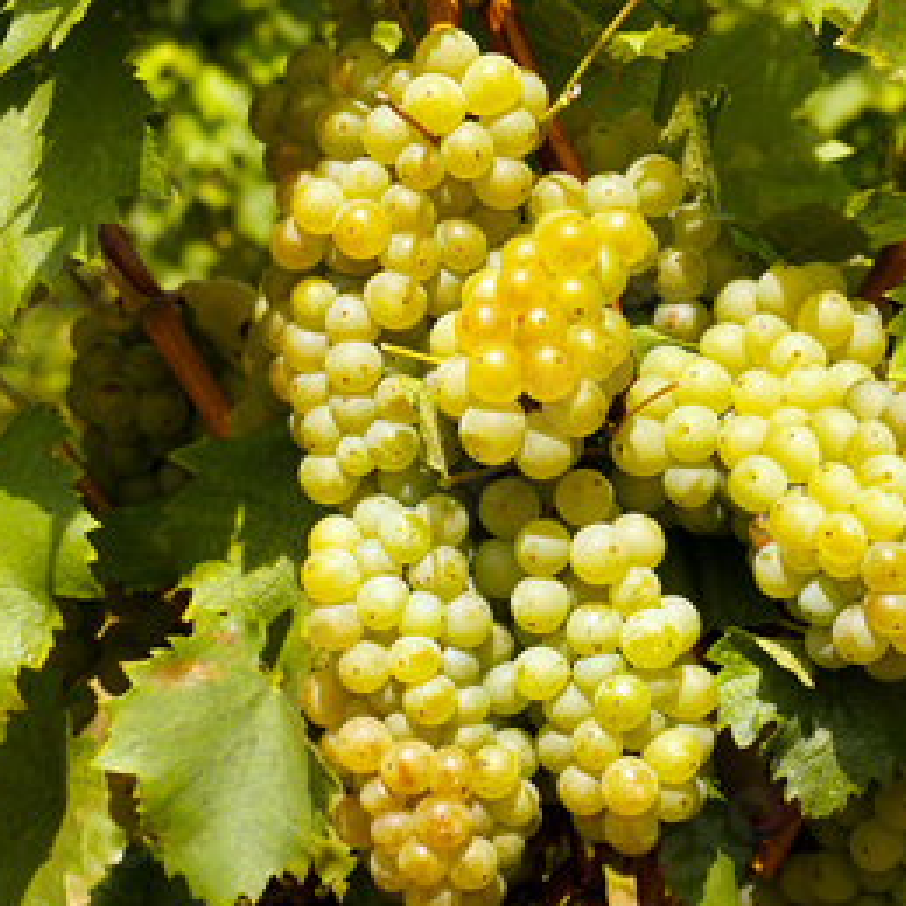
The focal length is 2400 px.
The depth of the grape bunch at x=383, y=232 is 0.57 m.
